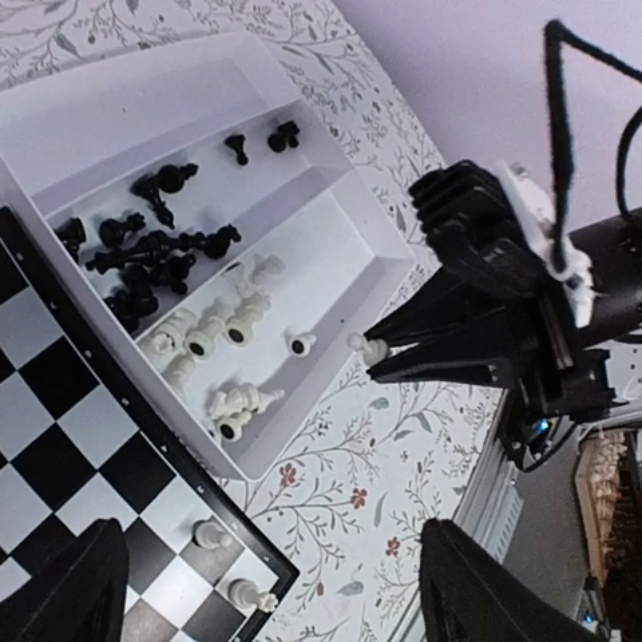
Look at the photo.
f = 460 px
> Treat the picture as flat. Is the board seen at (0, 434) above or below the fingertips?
above
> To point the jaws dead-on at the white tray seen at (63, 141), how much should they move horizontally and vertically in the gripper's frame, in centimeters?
left 13.4; up 7.7
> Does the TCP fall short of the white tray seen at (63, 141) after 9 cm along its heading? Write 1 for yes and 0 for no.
1
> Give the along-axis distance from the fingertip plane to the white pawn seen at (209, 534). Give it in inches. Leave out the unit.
3.6
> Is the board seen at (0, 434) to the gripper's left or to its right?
left
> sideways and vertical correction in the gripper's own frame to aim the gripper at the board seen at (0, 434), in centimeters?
left 12.8; down 4.3
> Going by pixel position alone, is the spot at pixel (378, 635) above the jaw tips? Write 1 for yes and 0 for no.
0
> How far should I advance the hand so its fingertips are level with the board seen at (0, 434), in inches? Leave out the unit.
3.1
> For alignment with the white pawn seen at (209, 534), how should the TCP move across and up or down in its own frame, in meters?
left 0.035; down 0.118
